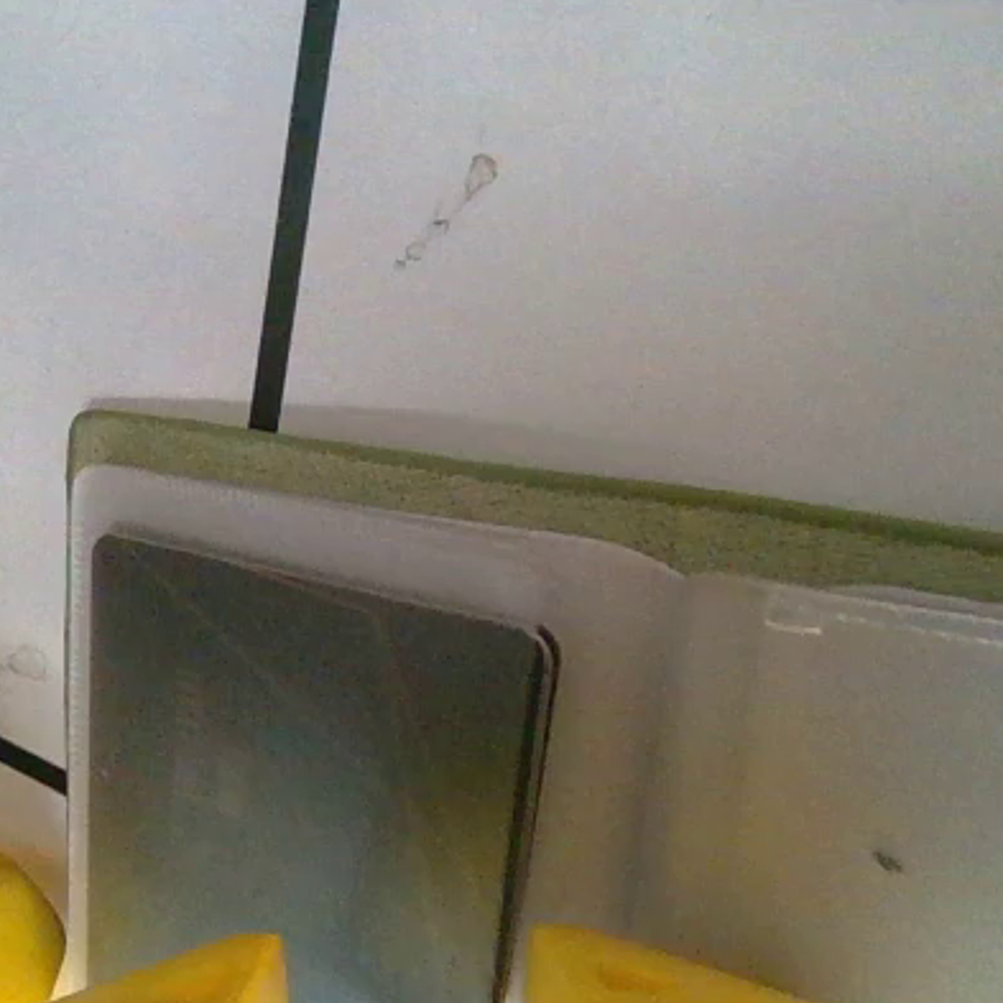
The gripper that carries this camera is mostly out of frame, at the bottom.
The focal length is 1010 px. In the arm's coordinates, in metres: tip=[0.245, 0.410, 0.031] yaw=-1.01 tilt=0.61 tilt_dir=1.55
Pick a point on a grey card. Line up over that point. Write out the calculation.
Grey card: at (315, 754)
Spot straight below the gripper: (425, 964)
Error right in the image ≈ -0.012 m
Error up in the image ≈ 0.019 m
Image right, in the arm's axes = (cos(yaw), sin(yaw)) = (cos(-1.01), sin(-1.01)) = (0.532, -0.847)
Image up, in the arm's axes = (-sin(yaw), cos(yaw)) = (0.847, 0.532)
Move = error right × image right + error up × image up = -0.012 × (0.532, -0.847) + 0.019 × (0.847, 0.532) = (0.010, 0.020) m
New position = tip + move = (0.245, 0.410) + (0.010, 0.020) = (0.255, 0.430) m
Length of the move = √(0.010² + 0.020²) = 0.022 m
Already lined up (within 0.02 m)? 0.022 ≥ 0.02, so no
